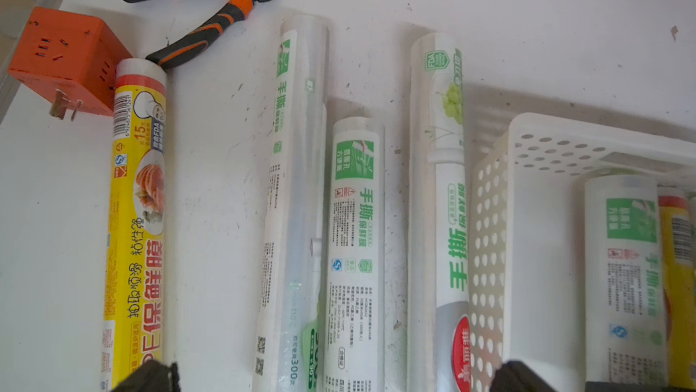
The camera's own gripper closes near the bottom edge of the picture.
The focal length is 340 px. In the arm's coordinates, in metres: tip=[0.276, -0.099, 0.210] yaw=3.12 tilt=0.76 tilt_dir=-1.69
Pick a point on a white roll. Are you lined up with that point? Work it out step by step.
White roll: at (287, 335)
Spot straight below the gripper: (313, 324)
Gap right in the image ≈ -0.020 m
Gap up in the image ≈ -0.005 m
Image right, in the arm's axes = (cos(yaw), sin(yaw)) = (cos(3.12), sin(3.12)) = (-1.000, 0.022)
Image up, in the arm's axes = (-sin(yaw), cos(yaw)) = (-0.022, -1.000)
Move = gap right × image right + gap up × image up = -0.020 × (-1.000, 0.022) + (-0.005) × (-0.022, -1.000) = (0.020, 0.005) m
Goal = tip + move = (0.276, -0.099) + (0.020, 0.005) = (0.296, -0.094) m
Length of the move = √(0.020² + 0.005²) = 0.021 m
Lined up (within 0.02 m)? 0.021 ≥ 0.02, so no
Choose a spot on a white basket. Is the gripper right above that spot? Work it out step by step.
White basket: at (528, 195)
Spot straight below the gripper: (313, 324)
Gap right in the image ≈ 0.208 m
Gap up in the image ≈ 0.107 m
Image right, in the arm's axes = (cos(yaw), sin(yaw)) = (cos(3.12), sin(3.12)) = (-1.000, 0.022)
Image up, in the arm's axes = (-sin(yaw), cos(yaw)) = (-0.022, -1.000)
Move = gap right × image right + gap up × image up = 0.208 × (-1.000, 0.022) + 0.107 × (-0.022, -1.000) = (-0.210, -0.102) m
Goal = tip + move = (0.276, -0.099) + (-0.210, -0.102) = (0.066, -0.201) m
Length of the move = √((-0.210)² + (-0.102)²) = 0.233 m
Lined up (within 0.02 m)? 0.233 ≥ 0.02, so no
